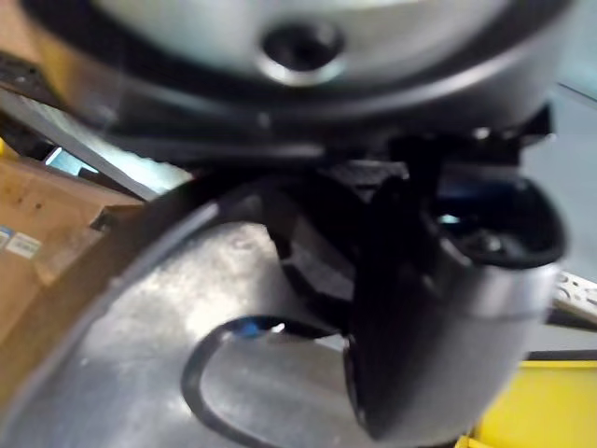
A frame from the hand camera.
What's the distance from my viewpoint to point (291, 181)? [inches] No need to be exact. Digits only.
3
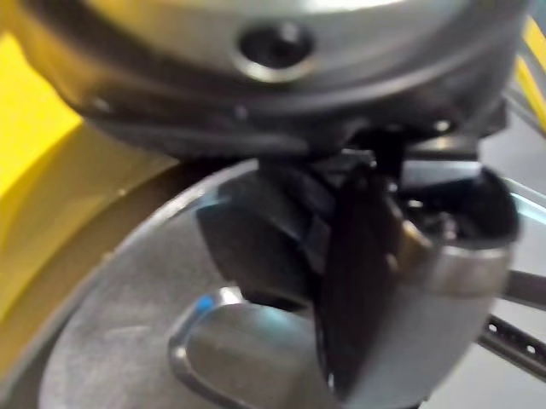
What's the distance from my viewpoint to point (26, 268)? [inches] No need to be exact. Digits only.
3
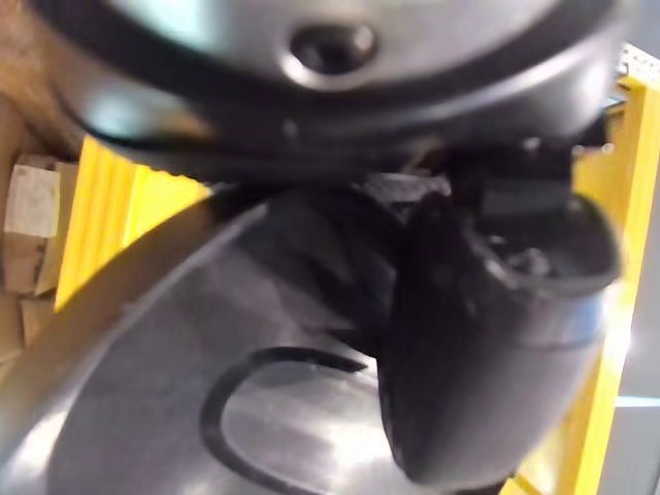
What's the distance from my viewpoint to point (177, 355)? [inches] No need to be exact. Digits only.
3
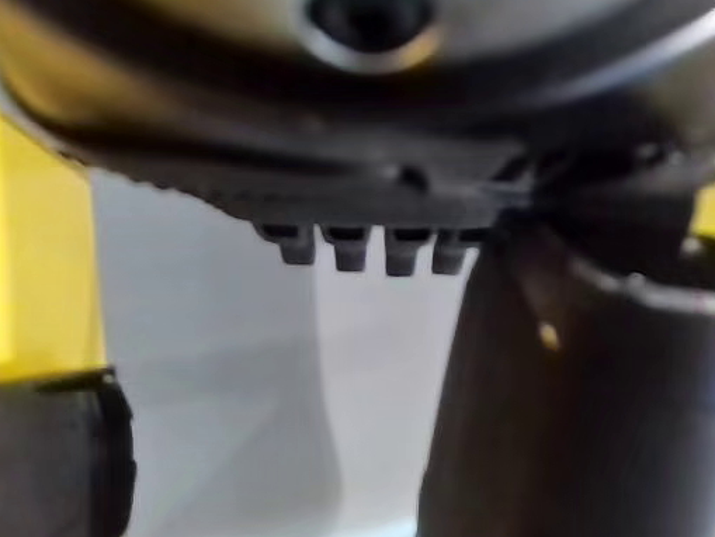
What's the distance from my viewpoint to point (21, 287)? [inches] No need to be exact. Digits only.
3
